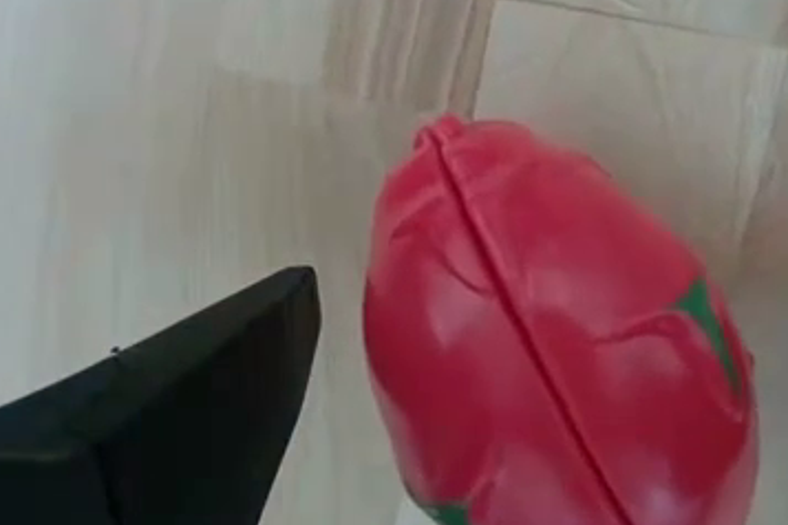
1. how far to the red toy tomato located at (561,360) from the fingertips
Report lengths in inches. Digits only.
1.3
